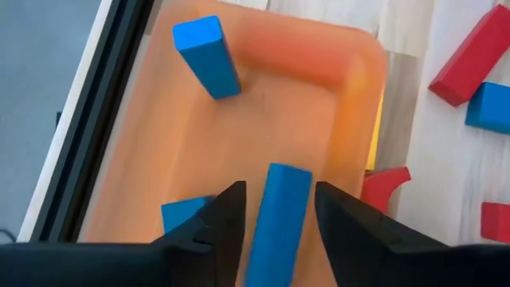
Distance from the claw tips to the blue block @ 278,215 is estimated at 1.5 cm.
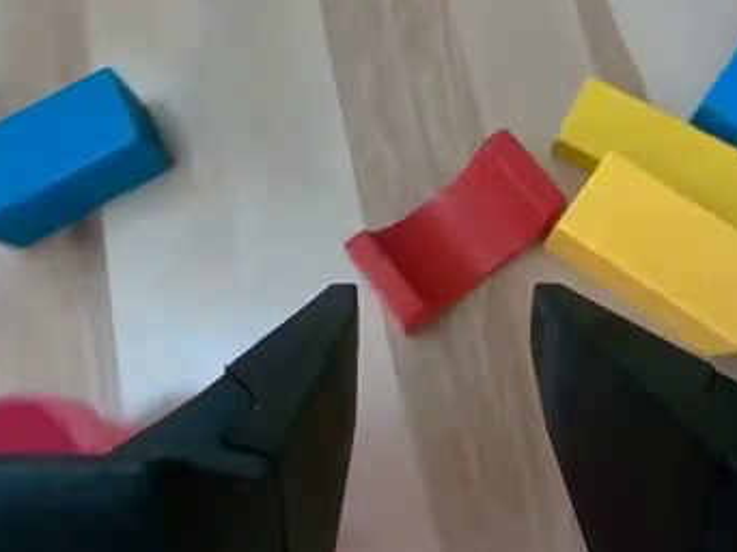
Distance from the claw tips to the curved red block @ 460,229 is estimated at 11.0 cm.
